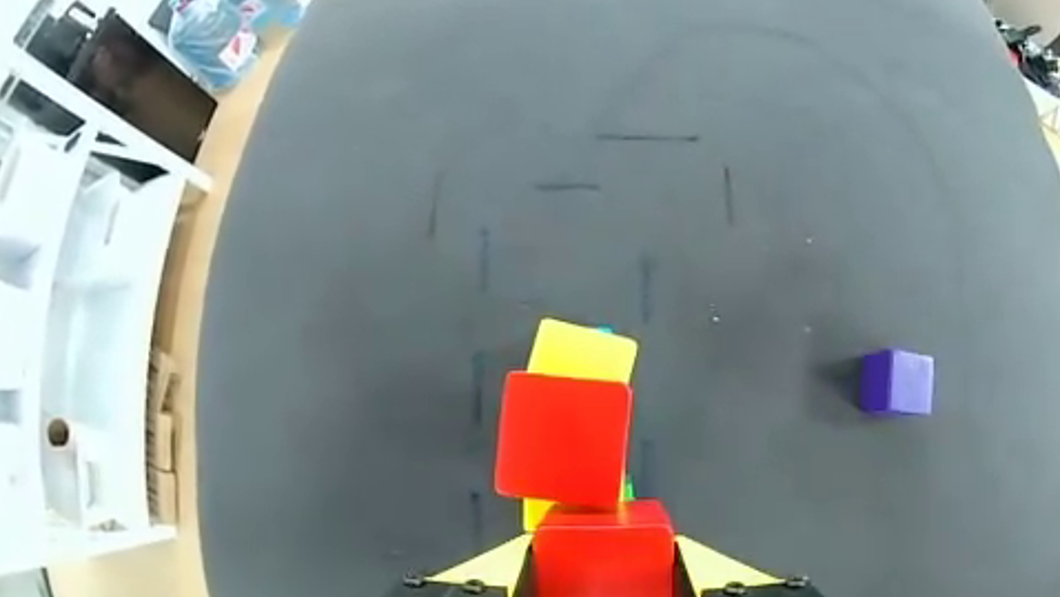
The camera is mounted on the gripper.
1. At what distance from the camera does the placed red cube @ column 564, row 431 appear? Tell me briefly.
It's about 109 millimeters away.
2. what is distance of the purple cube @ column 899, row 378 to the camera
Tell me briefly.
I'd estimate 195 millimeters.
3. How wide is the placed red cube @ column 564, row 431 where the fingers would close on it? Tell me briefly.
About 30 millimeters, judging by the image.
